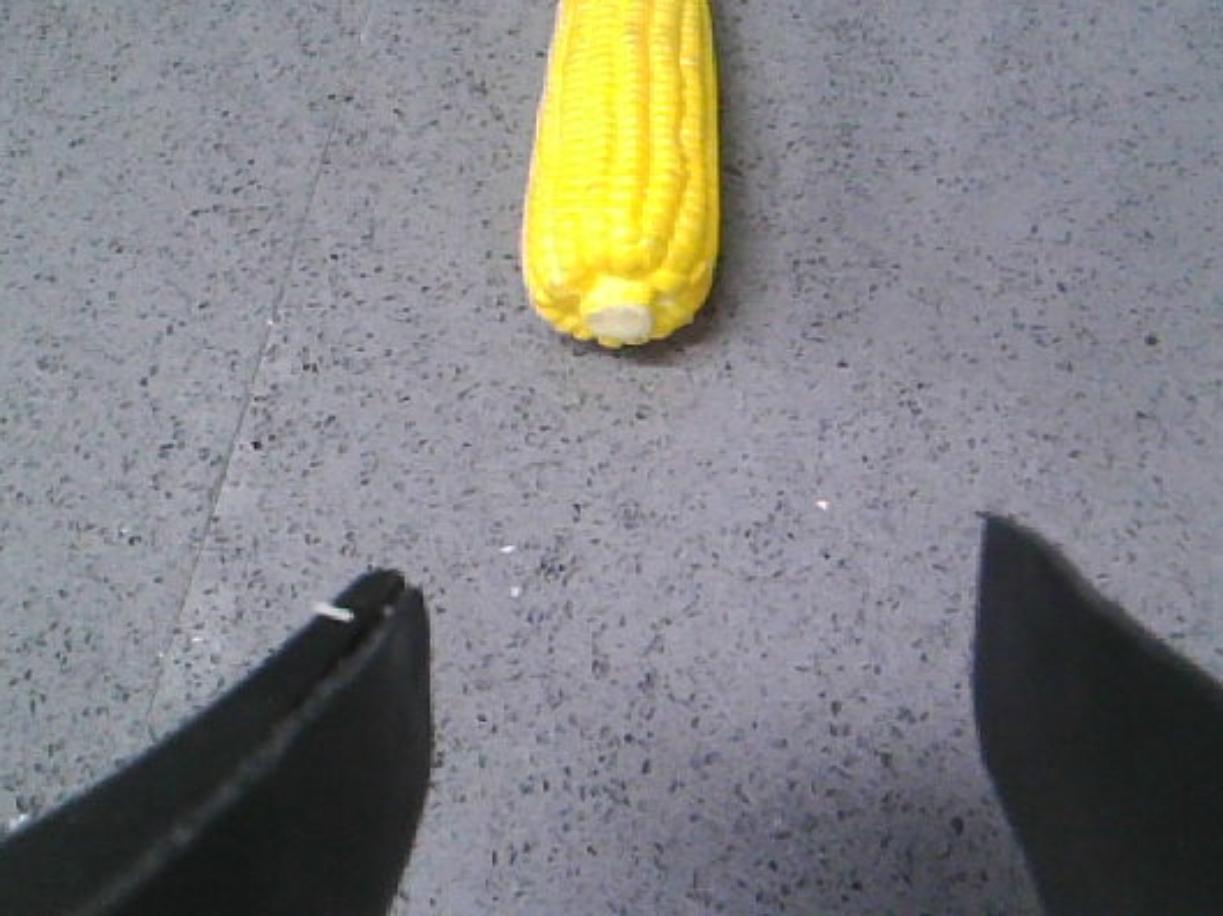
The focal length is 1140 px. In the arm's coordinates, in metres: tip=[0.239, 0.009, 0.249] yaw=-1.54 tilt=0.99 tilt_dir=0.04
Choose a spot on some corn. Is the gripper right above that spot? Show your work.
Corn: pixel (618, 250)
Going straight down, the gripper lands at: (738, 907)
Gap right in the image ≈ -0.022 m
Gap up in the image ≈ 0.134 m
Image right, in the arm's axes = (cos(yaw), sin(yaw)) = (cos(-1.54), sin(-1.54)) = (0.031, -1.000)
Image up, in the arm's axes = (-sin(yaw), cos(yaw)) = (1.000, 0.031)
Move = gap right * image right + gap up * image up = -0.022 * (0.031, -1.000) + 0.134 * (1.000, 0.031) = (0.133, 0.026) m
Target = tip + move = (0.239, 0.009) + (0.133, 0.026) = (0.372, 0.035) m
Length of the move = sqrt(0.133^2 + 0.026^2) = 0.136 m
Lined up (within 0.02 m)? 0.136 >= 0.02, so no
